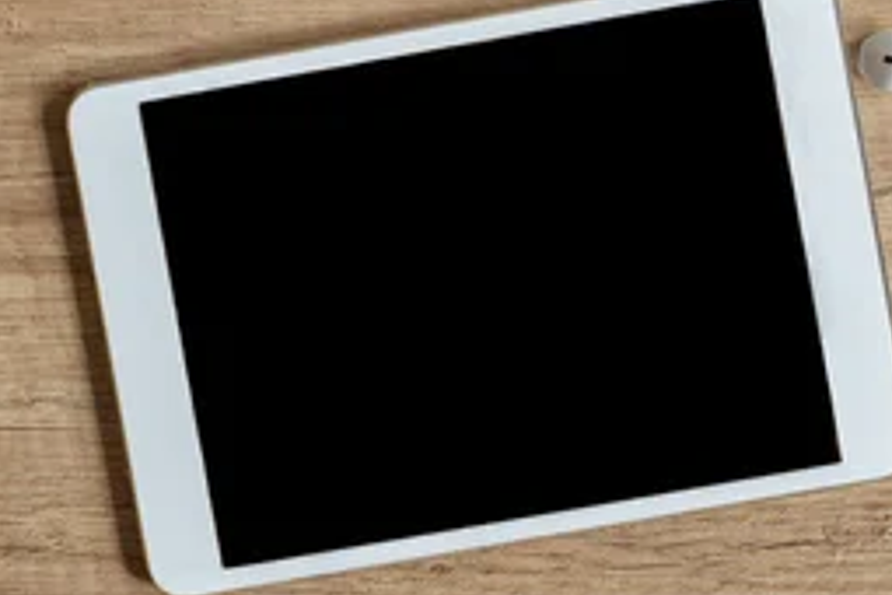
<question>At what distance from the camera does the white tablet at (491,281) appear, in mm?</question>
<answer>around 765mm</answer>
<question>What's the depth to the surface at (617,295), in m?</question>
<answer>around 0.765m</answer>
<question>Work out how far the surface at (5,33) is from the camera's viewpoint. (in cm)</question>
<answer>around 77.6cm</answer>
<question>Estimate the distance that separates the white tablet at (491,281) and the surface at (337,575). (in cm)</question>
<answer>around 9.3cm</answer>
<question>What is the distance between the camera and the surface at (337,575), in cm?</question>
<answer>around 78.2cm</answer>
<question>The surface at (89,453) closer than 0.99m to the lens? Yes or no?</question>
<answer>yes</answer>
